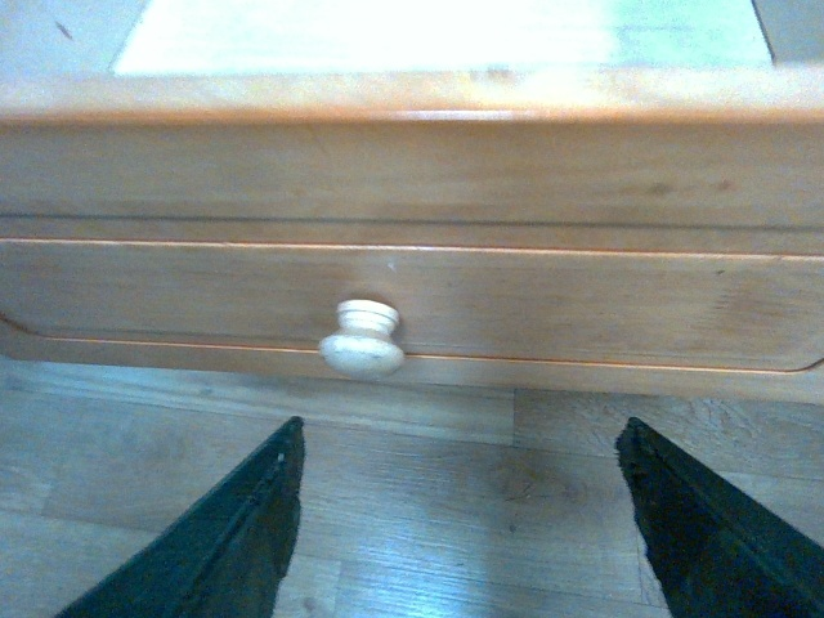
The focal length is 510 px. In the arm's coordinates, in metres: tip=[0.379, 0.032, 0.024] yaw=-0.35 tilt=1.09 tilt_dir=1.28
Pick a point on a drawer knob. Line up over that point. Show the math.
Drawer knob: at (362, 350)
Where the gripper would land: (473, 582)
Error right in the picture ≈ -0.026 m
Error up in the picture ≈ 0.033 m
Picture right, in the arm's axes = (cos(yaw), sin(yaw)) = (cos(-0.35), sin(-0.35)) = (0.939, -0.343)
Picture up, in the arm's axes = (-sin(yaw), cos(yaw)) = (0.343, 0.939)
Move = error right · picture right + error up · picture up = -0.026 · (0.939, -0.343) + 0.033 · (0.343, 0.939) = (-0.013, 0.040) m
Goal = tip + move = (0.379, 0.032) + (-0.013, 0.040) = (0.366, 0.072) m
Distance to move = √((-0.013)² + 0.040²) = 0.042 m
Lined up before the move (within 0.02 m)? 0.042 ≥ 0.02, so no
